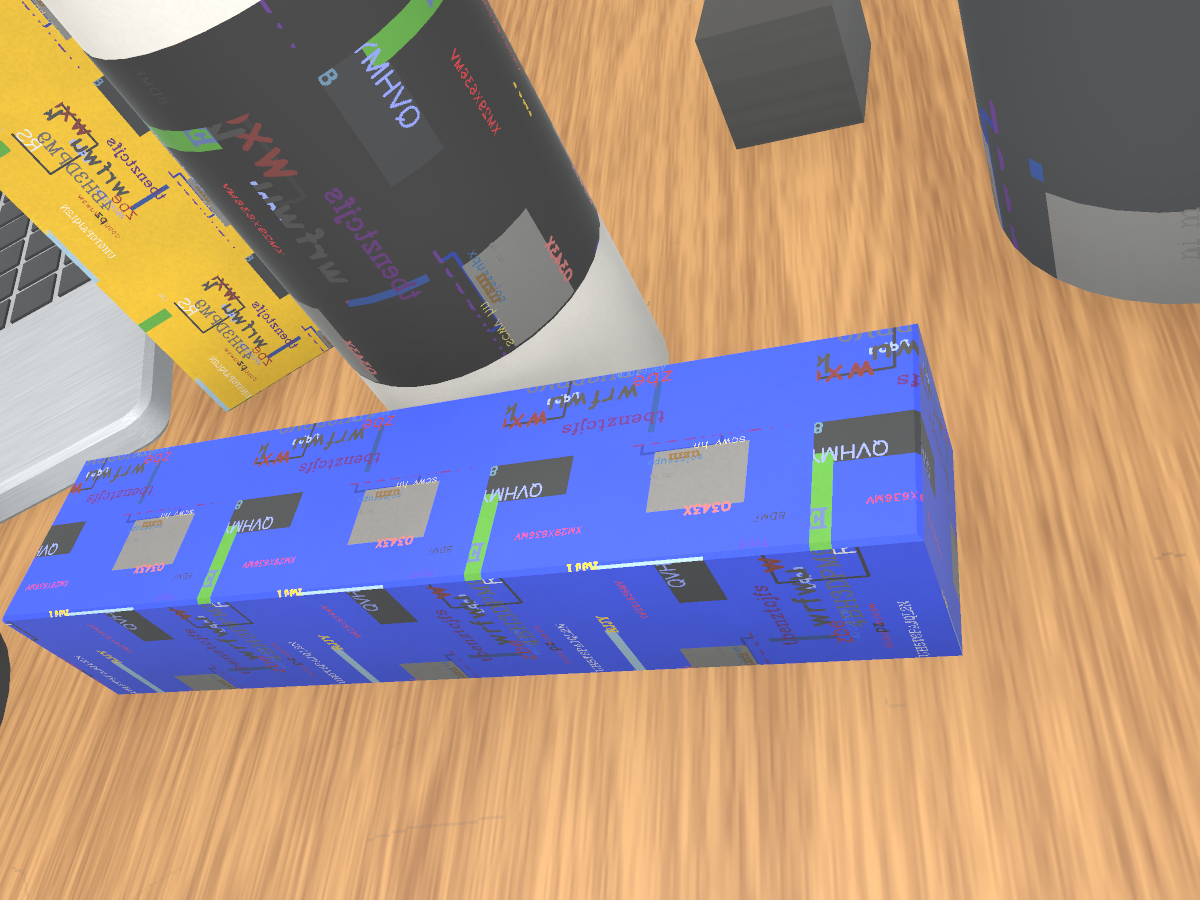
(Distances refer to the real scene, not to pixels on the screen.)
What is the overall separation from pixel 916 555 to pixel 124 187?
0.199 metres

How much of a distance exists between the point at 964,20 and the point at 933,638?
0.344 feet

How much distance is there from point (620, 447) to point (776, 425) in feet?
0.088

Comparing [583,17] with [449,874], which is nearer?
[449,874]

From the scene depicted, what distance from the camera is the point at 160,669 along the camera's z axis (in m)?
0.233

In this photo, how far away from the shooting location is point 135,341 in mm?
322

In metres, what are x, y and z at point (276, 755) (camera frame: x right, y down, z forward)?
(-0.065, 0.062, 0.220)

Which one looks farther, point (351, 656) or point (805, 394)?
point (351, 656)

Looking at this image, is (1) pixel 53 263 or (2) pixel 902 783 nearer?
(2) pixel 902 783

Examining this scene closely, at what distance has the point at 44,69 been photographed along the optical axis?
23.3 centimetres

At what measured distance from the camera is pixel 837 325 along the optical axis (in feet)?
0.757

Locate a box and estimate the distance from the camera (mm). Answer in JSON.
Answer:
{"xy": [526, 533], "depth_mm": 180}

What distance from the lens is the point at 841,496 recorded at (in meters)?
0.160

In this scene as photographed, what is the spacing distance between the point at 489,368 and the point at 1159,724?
12.5 centimetres

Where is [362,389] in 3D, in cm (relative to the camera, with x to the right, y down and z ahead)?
(-6.2, -1.6, 28.4)

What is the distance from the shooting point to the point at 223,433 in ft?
0.974

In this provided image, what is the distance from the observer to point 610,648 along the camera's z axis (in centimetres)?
19.2

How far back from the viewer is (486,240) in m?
0.189
